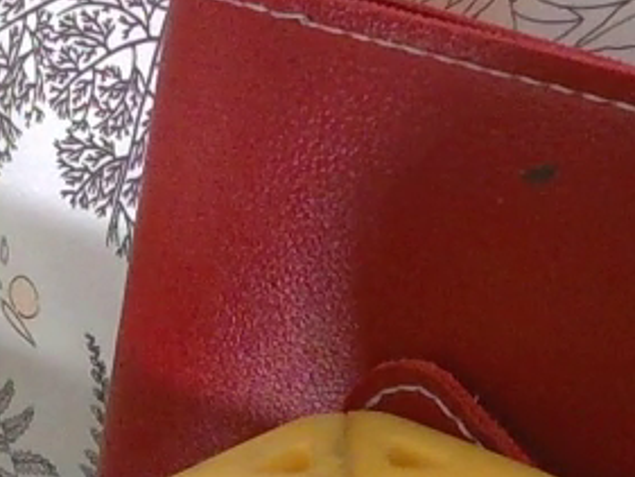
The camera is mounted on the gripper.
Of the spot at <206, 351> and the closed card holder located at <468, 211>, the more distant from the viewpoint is the spot at <206, 351>.
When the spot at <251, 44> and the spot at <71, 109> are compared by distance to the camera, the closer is the spot at <251, 44>.
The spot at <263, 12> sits 9.1 cm from the camera.
